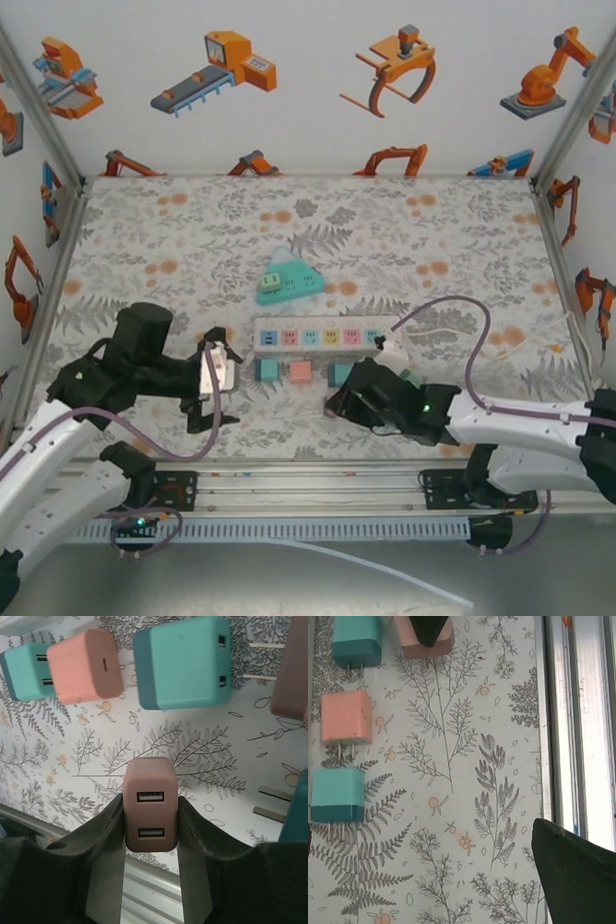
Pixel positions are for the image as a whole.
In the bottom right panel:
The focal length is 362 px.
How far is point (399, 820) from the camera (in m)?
0.314
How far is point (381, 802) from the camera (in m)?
0.319
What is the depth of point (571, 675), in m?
0.306
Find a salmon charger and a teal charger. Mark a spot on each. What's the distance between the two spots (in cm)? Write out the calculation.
Salmon charger: pixel (346, 715), depth ≈ 30.7 cm
Teal charger: pixel (356, 637), depth ≈ 31.6 cm
Difference in the image plane ≈ 7.1 cm
Depth difference = 31.6 - 30.7 = 0.9 cm
Straight-line distance = √(difference in the image plane² + depth difference²) = √(7.1² + 0.9²) = 7.2 cm
